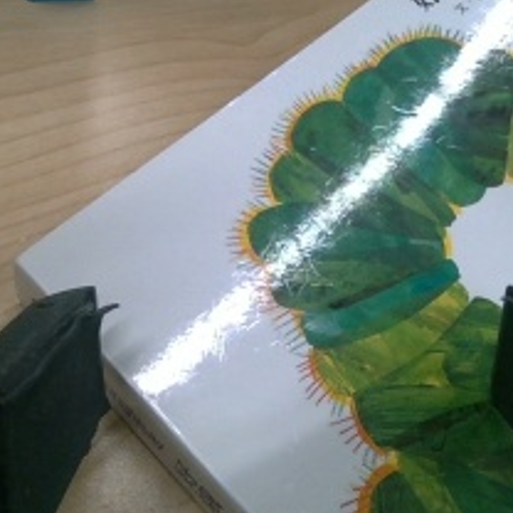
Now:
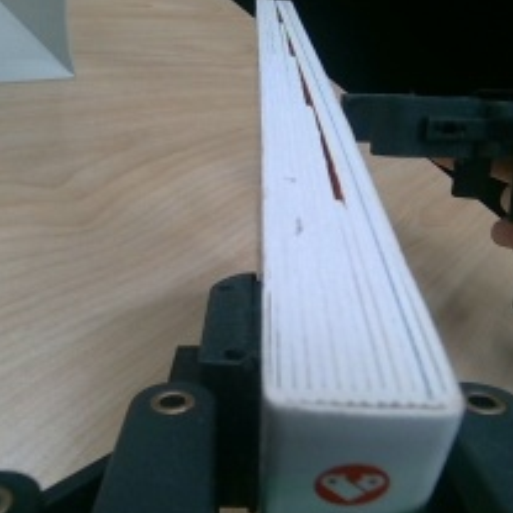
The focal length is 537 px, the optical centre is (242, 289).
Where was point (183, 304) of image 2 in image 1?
hidden
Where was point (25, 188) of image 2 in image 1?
[217, 45]
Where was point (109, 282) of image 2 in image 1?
hidden
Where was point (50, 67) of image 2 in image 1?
out of view
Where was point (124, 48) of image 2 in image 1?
out of view
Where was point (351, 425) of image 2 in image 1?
moved
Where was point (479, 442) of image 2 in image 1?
on the gripper
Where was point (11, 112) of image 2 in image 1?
out of view
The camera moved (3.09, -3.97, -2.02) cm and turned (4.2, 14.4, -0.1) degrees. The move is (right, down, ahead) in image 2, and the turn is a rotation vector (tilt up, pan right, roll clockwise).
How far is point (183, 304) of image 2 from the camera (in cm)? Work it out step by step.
Match in image 1: hidden, so can't triangulate
Depth ≈ 23.3 cm
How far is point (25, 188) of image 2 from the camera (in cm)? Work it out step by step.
Match in image 1: (217, 45)
Lens distortion: small
Without the rotation = (217, 45) rotated by (-4.2, -14.4, 0.1) degrees = (80, 82)
Shift in y = 82 - 188 = -106 px
Pixels from centre = 82 - 289 = -207 px
Depth = (focal length * move down - pixels from centre * move ahead) / shift = (537 * (-3.97) - (-207) * (-2.02)) / (-106) = (-2131.89 - 418.14) / (-106) = -2550.03 / (-106) = 24.1 cm
